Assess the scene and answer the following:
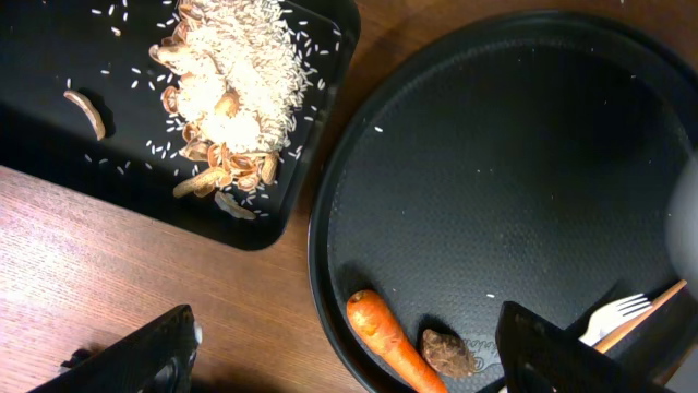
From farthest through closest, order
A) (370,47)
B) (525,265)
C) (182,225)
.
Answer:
1. (525,265)
2. (370,47)
3. (182,225)

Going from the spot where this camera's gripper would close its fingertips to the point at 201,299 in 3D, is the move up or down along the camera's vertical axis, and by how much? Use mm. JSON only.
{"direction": "down", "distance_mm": 53}

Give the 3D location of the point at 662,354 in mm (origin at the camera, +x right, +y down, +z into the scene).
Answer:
(291, 146, 327)

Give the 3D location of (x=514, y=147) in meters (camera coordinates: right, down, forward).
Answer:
(0.134, -0.040, 0.289)

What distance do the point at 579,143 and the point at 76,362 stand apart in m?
0.457

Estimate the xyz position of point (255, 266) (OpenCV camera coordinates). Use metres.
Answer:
(-0.079, 0.058, 0.296)

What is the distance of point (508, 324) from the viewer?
3.52 inches

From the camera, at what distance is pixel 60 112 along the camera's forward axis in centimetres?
26.0

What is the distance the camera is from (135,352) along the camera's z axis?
2.73 inches

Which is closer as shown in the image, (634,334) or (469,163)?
(469,163)

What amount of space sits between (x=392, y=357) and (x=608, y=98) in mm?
275

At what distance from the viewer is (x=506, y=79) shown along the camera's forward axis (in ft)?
0.909

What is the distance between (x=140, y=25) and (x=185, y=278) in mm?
196

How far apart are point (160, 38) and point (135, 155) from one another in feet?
0.290

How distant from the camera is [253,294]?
0.985 ft

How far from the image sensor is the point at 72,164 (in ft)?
0.868

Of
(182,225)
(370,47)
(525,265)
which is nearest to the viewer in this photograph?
(182,225)

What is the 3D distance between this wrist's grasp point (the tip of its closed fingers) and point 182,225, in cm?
19.1

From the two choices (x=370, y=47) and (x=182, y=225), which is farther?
(x=370, y=47)

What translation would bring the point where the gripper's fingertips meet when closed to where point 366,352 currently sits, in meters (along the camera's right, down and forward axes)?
(0.016, 0.101, 0.213)

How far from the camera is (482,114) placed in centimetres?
28.1

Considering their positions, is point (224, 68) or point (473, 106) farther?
point (473, 106)

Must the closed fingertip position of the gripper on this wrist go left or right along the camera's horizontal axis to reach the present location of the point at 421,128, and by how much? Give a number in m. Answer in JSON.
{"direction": "right", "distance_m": 0.057}

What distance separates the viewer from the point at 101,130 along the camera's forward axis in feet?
0.856

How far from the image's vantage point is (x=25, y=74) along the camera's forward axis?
0.254 meters

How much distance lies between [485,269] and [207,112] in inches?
10.17

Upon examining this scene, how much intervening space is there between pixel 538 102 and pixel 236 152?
0.790 ft
